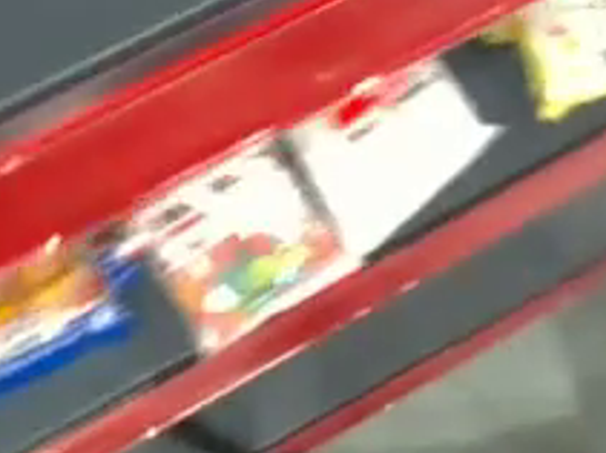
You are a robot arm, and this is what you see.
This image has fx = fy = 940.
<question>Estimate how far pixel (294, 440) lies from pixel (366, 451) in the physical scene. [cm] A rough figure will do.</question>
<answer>13 cm</answer>
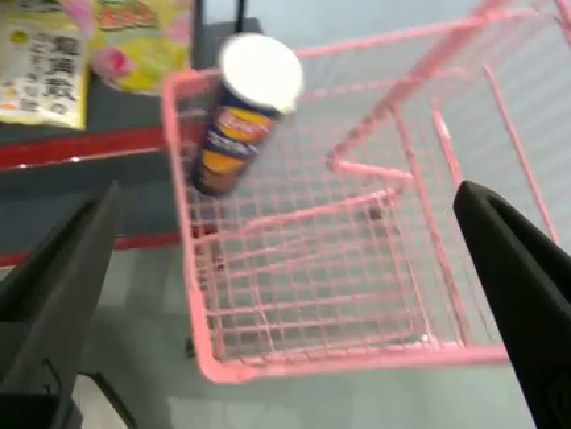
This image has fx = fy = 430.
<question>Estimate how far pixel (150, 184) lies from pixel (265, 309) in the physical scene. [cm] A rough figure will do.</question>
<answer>41 cm</answer>
